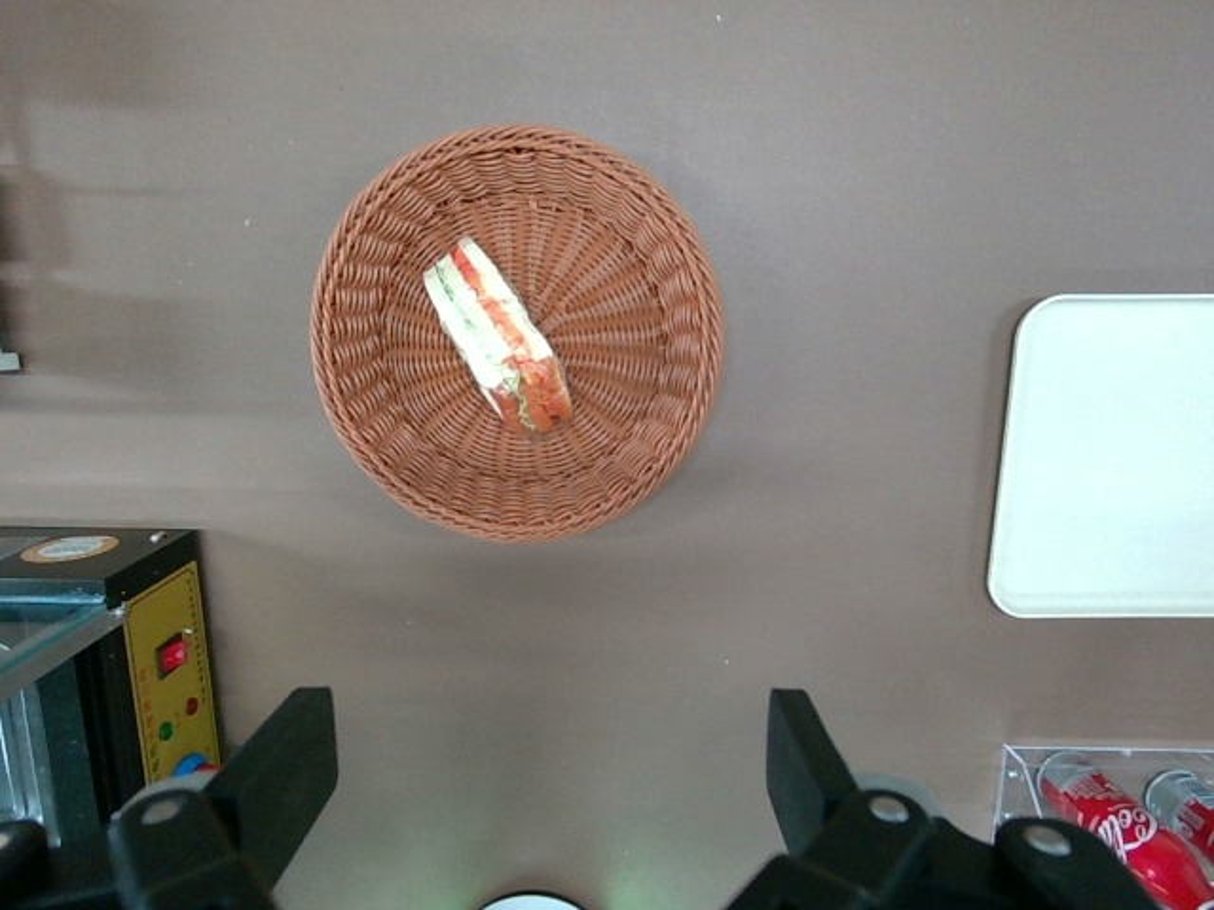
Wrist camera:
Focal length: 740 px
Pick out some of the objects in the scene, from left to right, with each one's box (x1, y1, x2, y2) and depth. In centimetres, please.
1. black and yellow machine: [0, 527, 224, 844]; 50.2 cm
2. brown wicker basket: [311, 125, 723, 540]; 55.4 cm
3. wrapped sandwich: [423, 237, 571, 432]; 45.4 cm
4. white tray: [988, 294, 1214, 618]; 59.7 cm
5. clear plastic bin: [994, 745, 1214, 830]; 65.3 cm
6. red soda can: [1038, 751, 1214, 910]; 62.2 cm

